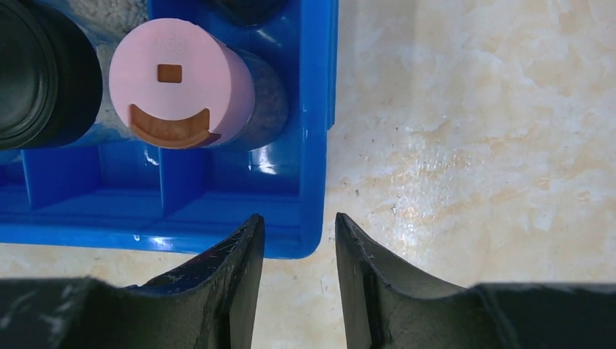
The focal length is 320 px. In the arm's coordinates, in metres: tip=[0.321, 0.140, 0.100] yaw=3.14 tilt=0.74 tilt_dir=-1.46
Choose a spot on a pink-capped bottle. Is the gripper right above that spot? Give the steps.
Pink-capped bottle: at (181, 80)
Where the gripper would land: (299, 219)
Offset right in the picture ≈ -0.039 m
Offset up in the picture ≈ 0.060 m
Picture right, in the arm's axes = (cos(yaw), sin(yaw)) = (cos(3.14), sin(3.14)) = (-1.000, 0.002)
Picture up, in the arm's axes = (-sin(yaw), cos(yaw)) = (-0.002, -1.000)
Move = offset right * picture right + offset up * picture up = -0.039 * (-1.000, 0.002) + 0.060 * (-0.002, -1.000) = (0.039, -0.060) m
Goal = tip + move = (0.321, 0.140) + (0.039, -0.060) = (0.360, 0.080) m
Distance to move = sqrt(0.039^2 + (-0.060)^2) = 0.072 m
Lined up (within 0.02 m)? 0.072 >= 0.02, so no
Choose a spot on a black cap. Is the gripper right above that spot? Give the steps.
Black cap: at (36, 73)
Where the gripper would land: (299, 219)
Offset right in the picture ≈ -0.093 m
Offset up in the picture ≈ 0.063 m
Picture right, in the arm's axes = (cos(yaw), sin(yaw)) = (cos(3.14), sin(3.14)) = (-1.000, 0.002)
Picture up, in the arm's axes = (-sin(yaw), cos(yaw)) = (-0.002, -1.000)
Move = offset right * picture right + offset up * picture up = -0.093 * (-1.000, 0.002) + 0.063 * (-0.002, -1.000) = (0.093, -0.063) m
Goal = tip + move = (0.321, 0.140) + (0.093, -0.063) = (0.414, 0.077) m
Distance to move = sqrt(0.093^2 + (-0.063)^2) = 0.112 m
Lined up (within 0.02 m)? 0.112 >= 0.02, so no
